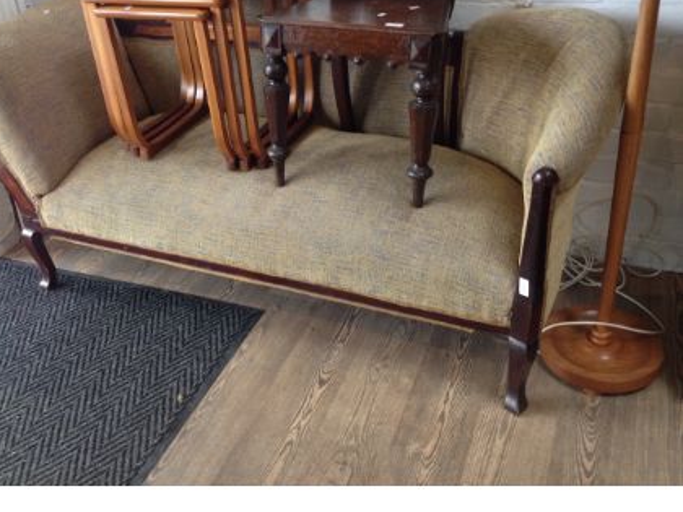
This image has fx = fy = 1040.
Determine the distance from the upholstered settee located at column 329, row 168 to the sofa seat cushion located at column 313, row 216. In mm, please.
204 millimetres.
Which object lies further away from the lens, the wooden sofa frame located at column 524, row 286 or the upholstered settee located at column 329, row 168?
The upholstered settee.
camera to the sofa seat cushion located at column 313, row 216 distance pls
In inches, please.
104 inches.
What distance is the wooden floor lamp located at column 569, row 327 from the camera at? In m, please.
2.78 metres.
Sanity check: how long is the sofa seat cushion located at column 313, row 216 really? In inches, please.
48 inches.
